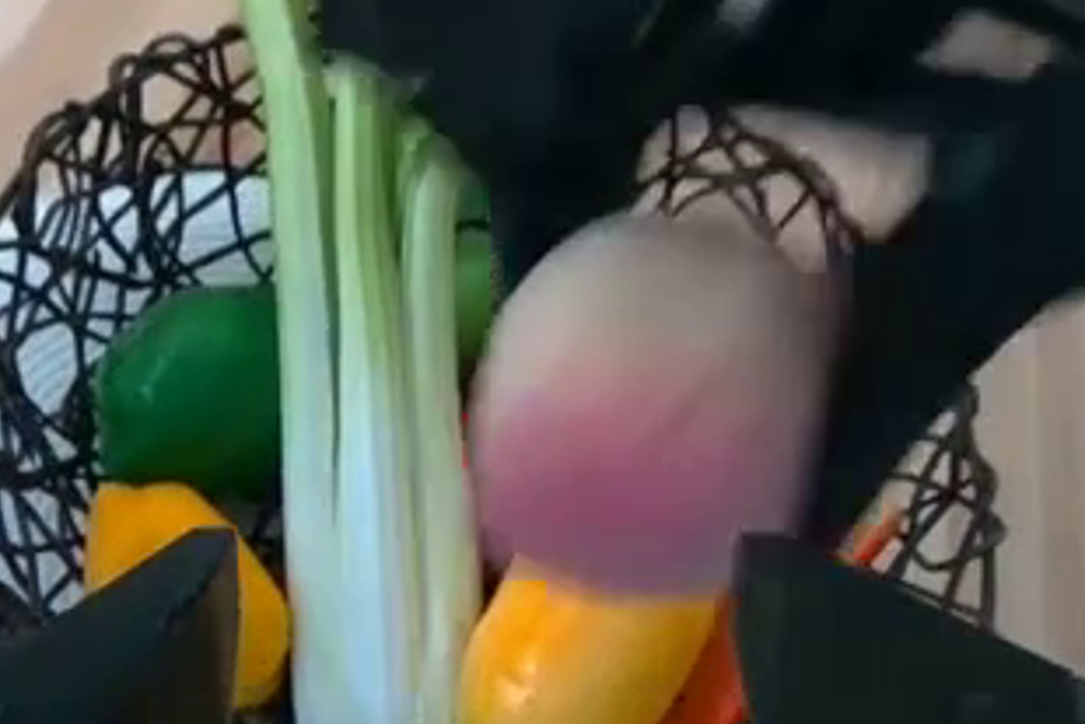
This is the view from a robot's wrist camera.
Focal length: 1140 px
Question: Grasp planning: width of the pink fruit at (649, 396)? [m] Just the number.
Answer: 0.051

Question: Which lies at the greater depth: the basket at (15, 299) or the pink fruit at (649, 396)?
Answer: basket

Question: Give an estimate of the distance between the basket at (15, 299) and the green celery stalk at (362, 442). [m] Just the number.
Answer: 0.109

